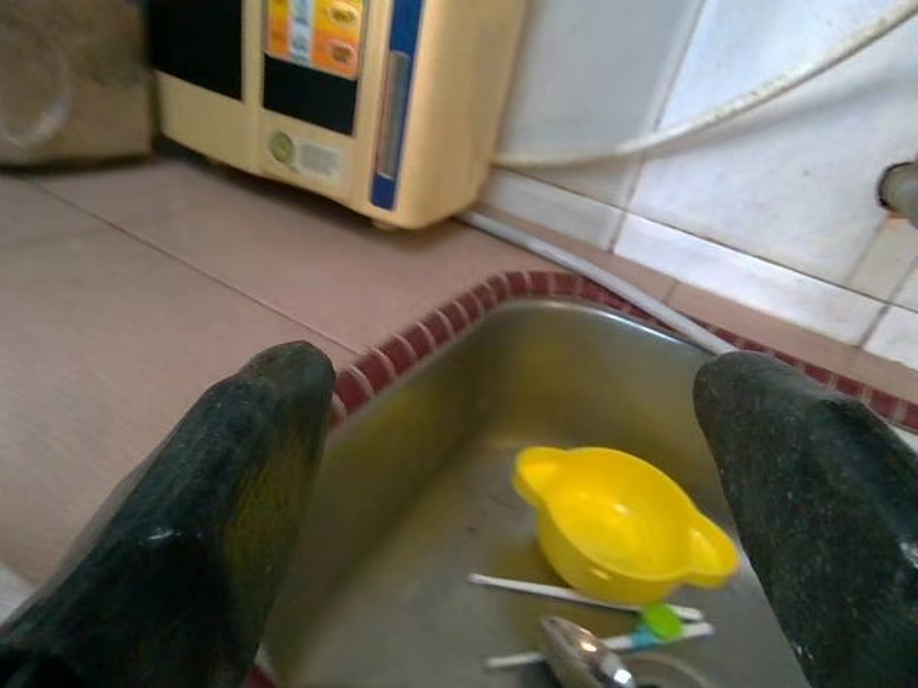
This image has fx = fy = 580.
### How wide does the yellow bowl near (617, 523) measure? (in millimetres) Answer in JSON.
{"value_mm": 123}

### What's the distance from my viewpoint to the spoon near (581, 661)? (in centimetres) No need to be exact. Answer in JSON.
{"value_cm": 31}

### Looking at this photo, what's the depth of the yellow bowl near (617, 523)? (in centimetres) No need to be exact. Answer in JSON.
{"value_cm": 37}

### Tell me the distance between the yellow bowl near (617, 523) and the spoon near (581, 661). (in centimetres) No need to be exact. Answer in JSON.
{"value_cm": 9}

